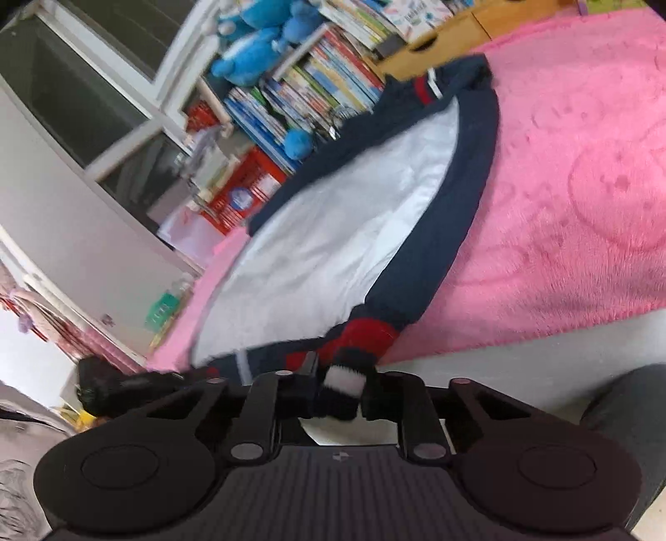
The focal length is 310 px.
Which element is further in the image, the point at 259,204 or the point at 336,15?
the point at 259,204

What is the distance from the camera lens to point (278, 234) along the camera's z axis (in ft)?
1.492

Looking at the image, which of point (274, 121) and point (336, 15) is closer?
point (336, 15)

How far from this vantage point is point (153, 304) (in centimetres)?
81.5

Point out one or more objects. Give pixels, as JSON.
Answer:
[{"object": "window", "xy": [83, 83]}, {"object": "striped ribbed band", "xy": [345, 374]}, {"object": "blanket", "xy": [561, 207]}]

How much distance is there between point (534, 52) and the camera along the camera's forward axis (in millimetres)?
288

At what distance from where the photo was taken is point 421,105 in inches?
14.84

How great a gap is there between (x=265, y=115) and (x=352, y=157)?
1.361 ft

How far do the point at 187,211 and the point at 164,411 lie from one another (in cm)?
104.0

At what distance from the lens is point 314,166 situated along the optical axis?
1.806 feet

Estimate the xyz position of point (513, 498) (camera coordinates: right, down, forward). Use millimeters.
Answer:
(29, 37, 40)

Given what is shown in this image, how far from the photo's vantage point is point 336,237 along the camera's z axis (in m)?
0.299

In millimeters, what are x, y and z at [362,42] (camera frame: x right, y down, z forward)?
(46, -552, 572)

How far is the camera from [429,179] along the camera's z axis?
0.241 meters

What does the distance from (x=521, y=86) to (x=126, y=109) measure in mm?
1270

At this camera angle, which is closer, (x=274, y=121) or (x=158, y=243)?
(x=274, y=121)

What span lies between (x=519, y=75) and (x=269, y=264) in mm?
394

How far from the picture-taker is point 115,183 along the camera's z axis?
2.688ft
